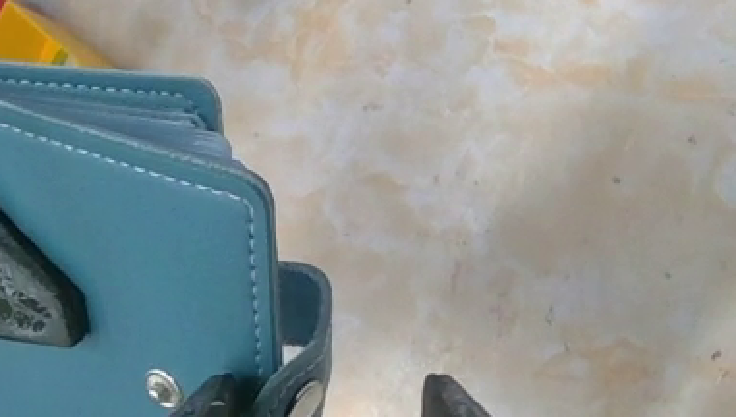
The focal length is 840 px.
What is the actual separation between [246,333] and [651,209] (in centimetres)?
17.4

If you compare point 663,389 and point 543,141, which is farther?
point 543,141

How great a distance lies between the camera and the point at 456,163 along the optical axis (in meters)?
0.314

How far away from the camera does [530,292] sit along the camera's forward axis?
28.6 cm

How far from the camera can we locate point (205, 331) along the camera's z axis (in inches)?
5.58

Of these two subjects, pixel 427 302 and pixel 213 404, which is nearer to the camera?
pixel 213 404

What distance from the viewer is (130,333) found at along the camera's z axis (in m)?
0.152

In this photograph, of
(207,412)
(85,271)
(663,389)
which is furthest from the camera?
(663,389)

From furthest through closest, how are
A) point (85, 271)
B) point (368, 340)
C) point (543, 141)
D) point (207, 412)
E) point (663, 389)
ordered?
point (368, 340) > point (543, 141) > point (663, 389) > point (85, 271) > point (207, 412)

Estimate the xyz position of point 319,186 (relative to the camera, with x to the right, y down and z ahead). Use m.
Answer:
(-0.020, -0.009, 0.349)

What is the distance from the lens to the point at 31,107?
0.145 m

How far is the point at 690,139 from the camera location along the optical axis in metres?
0.267

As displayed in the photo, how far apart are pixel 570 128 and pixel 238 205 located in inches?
7.47

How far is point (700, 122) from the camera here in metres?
0.267

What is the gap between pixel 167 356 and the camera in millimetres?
150

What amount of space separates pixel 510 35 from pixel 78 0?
0.274 m

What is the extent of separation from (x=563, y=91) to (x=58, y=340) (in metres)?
0.200

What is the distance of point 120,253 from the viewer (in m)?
0.144

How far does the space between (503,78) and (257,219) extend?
20.2cm

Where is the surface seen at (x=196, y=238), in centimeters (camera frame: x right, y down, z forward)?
(-2.7, 0.5, 13.3)

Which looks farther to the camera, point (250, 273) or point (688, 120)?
point (688, 120)

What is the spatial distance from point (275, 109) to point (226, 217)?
0.817ft

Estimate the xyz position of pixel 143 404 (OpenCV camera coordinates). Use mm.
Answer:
(-44, 38, 159)
